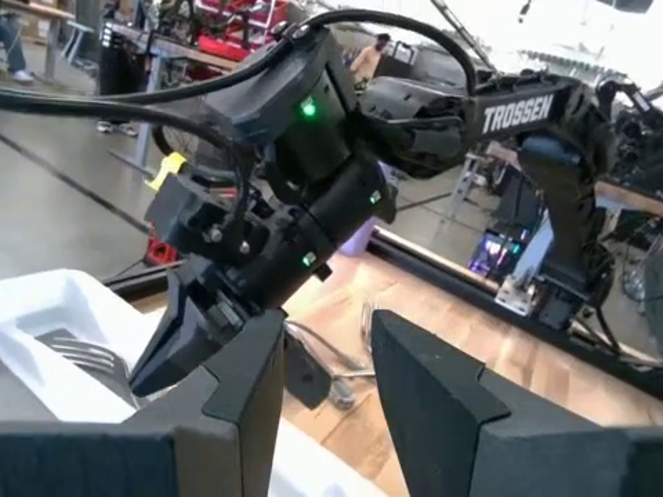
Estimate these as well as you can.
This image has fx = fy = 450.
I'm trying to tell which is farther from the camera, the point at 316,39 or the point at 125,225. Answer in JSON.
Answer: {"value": "point at 125,225"}
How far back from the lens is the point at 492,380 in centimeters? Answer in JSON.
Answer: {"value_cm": 7.3}
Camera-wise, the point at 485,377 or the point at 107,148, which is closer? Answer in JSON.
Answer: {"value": "point at 485,377"}
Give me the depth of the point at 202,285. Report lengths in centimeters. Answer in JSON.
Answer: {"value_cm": 28.4}
